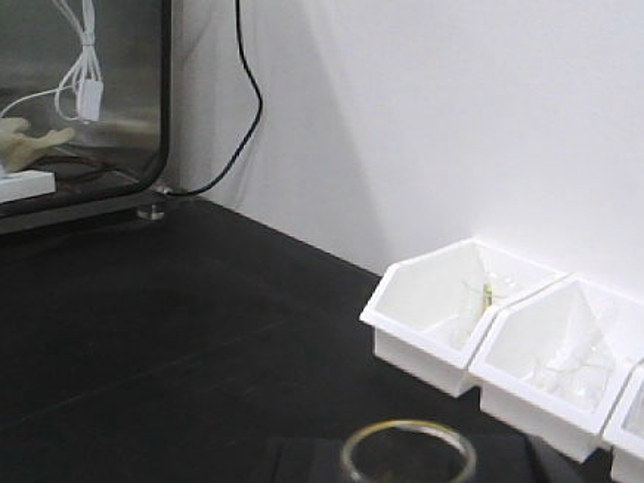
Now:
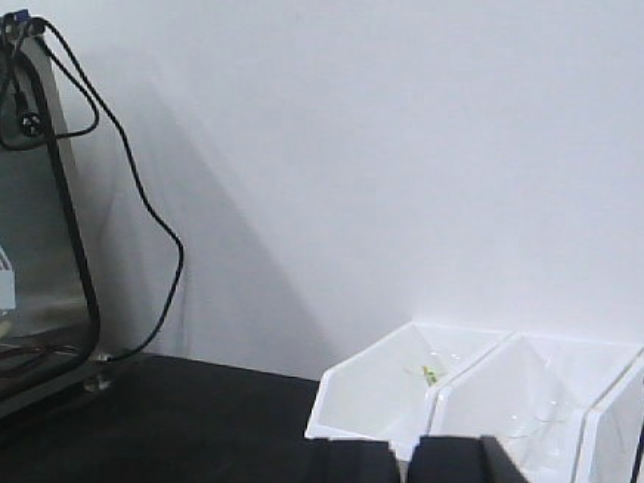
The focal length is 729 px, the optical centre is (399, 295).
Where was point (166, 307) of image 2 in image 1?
[233, 158]
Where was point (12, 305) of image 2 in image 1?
[95, 116]
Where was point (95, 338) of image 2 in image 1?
[159, 170]
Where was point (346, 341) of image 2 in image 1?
[403, 236]
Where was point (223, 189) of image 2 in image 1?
[321, 59]
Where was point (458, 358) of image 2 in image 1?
[509, 283]
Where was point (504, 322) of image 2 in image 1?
[563, 263]
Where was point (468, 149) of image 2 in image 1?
[584, 91]
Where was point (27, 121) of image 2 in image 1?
out of view
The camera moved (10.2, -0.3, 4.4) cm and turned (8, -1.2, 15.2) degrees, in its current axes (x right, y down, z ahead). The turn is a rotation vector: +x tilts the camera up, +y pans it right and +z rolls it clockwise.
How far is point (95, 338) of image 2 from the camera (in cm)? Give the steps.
Match in image 1: (159, 170)
Lens distortion: small
Corrected for the turn = (159, 170) rotated by (-8, 1.2, -15.2) degrees = (167, 336)
Disparity in x = 167 − 95 = 72 px
Pixels from centre = 167 − 399 = -232 px
Depth = (focal length × move right − pixels from centre × move ahead) ÷ disparity = (729 × 10.2 − (-232) × 4.4) ÷ 72 = (7435.8 − (-1020.8)) ÷ 72 = 8456.6 ÷ 72 = 117.5 cm
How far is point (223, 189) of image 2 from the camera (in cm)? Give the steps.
Match in image 1: (321, 59)
Lens distortion: small
Corrected for the turn = (321, 59) rotated by (-8, 1.2, -15.2) degrees = (295, 192)
Disparity in x = 295 − 223 = 72 px
Pixels from centre = 295 − 399 = -104 px
Depth = (focal length × move right − pixels from centre × move ahead) ÷ disparity = (729 × 10.2 − (-104) × 4.4) ÷ 72 = (7435.8 − (-457.6)) ÷ 72 = 7893.4 ÷ 72 = 109.6 cm
